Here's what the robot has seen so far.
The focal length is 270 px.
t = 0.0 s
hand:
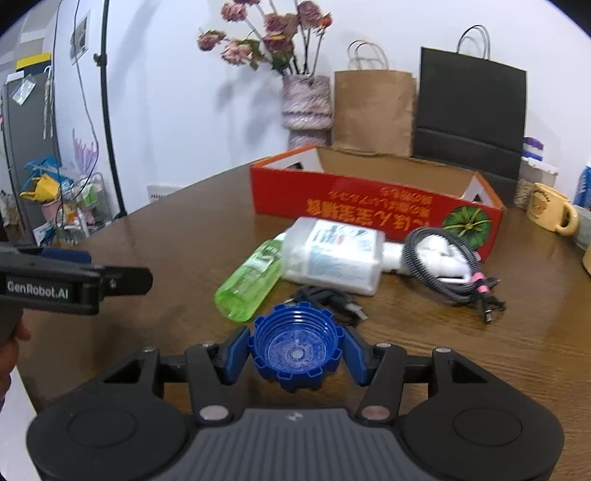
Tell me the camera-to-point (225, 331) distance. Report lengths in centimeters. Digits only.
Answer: 19.9
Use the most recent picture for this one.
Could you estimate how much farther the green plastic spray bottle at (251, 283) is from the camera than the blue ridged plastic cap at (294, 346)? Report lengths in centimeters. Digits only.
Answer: 6.7
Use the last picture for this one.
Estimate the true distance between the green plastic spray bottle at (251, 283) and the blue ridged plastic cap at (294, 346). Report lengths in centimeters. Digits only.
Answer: 8.0
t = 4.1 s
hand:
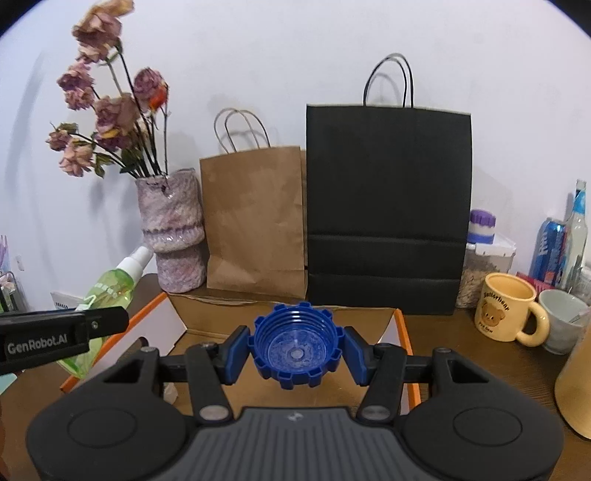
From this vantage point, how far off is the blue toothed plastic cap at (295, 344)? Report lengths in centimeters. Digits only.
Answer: 13.9
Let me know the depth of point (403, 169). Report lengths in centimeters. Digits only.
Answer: 35.1
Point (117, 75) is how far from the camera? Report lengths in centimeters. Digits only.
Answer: 45.9
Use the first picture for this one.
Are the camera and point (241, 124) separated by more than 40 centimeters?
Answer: Yep.
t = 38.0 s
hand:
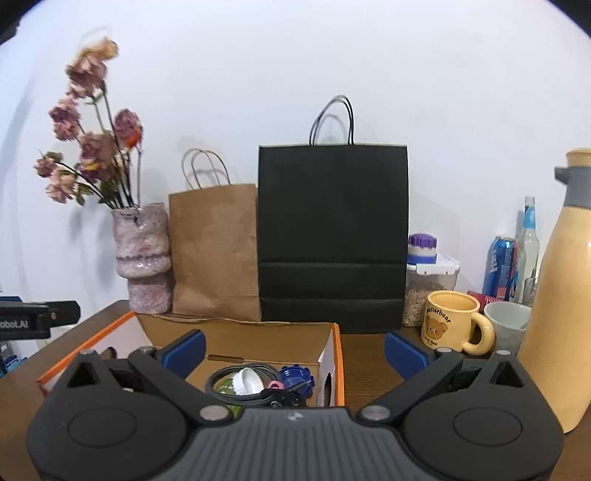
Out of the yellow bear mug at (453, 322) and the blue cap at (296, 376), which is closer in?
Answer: blue cap
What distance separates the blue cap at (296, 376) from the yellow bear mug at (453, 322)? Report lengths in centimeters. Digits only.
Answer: 25.0
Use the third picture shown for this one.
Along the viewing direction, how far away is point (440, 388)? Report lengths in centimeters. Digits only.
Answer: 6.9
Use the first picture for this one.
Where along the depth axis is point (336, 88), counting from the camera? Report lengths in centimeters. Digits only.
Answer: 59.5
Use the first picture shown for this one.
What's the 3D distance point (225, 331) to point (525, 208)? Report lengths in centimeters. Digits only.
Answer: 65.7
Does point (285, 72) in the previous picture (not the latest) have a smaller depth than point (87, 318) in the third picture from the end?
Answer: Nope.
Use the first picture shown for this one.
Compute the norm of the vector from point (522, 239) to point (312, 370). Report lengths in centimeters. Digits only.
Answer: 43.0
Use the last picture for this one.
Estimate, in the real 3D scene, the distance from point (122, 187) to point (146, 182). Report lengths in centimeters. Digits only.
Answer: 10.1
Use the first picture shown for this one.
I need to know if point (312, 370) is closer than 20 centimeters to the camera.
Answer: Yep.
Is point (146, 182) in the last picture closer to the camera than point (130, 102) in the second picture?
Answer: Nope.
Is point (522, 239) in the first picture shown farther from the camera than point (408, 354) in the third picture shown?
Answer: Yep.
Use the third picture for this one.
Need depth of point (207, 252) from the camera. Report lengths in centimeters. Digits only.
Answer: 52.2
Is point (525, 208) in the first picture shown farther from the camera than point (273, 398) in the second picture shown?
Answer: Yep.
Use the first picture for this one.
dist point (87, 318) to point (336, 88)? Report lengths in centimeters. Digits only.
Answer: 70.8
